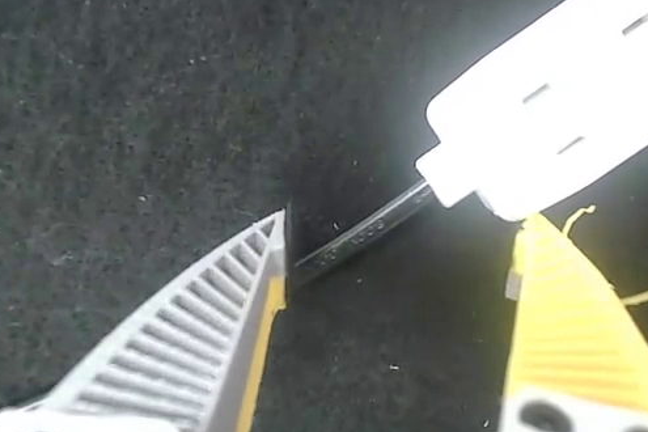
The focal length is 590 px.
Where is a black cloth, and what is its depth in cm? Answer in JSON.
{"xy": [206, 33], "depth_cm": 12.4}
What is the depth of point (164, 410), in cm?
7.3
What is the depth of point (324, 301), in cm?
13.5
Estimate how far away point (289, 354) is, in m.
0.136
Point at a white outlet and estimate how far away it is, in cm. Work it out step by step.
Position in the image: (613, 68)
Edge pixels: (515, 35), (608, 171)
Apparent span = √((608 − 515)² + (171 − 35)²) = 165 px
True span ≈ 3.0 cm
Depth = focal length × true span / apparent span = 590 × 3.0 / 165 = 10.7 cm
